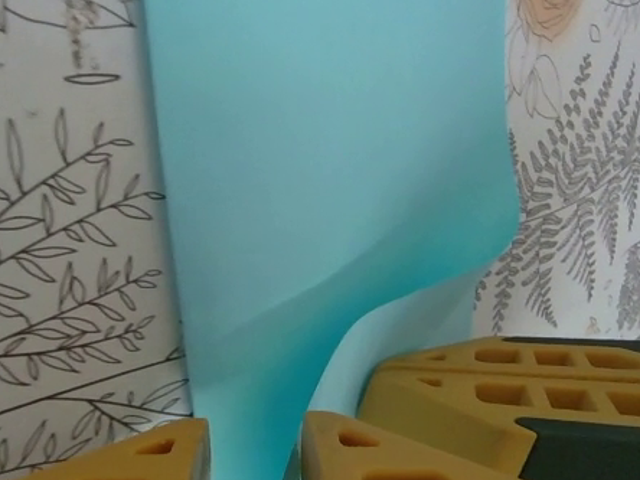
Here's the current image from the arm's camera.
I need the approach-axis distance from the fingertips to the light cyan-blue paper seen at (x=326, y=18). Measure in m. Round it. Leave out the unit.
0.04
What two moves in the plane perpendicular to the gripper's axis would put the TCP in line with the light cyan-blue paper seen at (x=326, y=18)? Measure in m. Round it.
right: 0.01 / up: 0.06
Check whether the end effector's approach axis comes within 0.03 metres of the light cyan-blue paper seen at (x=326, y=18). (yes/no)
No.
